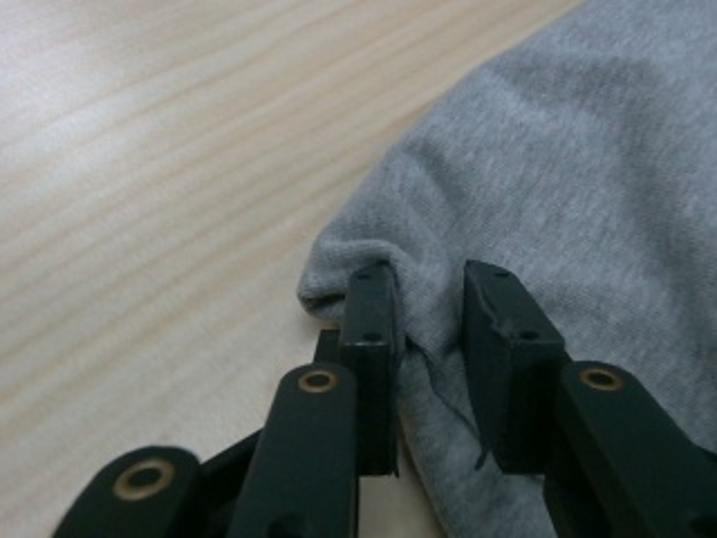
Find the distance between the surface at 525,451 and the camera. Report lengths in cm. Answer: 7.3 centimetres.
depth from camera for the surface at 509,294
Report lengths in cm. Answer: 8.2 centimetres.
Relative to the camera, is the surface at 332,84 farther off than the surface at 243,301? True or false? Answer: True.
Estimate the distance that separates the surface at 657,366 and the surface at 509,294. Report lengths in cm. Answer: 3.8 centimetres.
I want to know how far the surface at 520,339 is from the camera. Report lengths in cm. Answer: 6.9 centimetres.
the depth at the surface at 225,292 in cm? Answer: 12.1 centimetres.
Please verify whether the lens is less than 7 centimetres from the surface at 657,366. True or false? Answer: False.
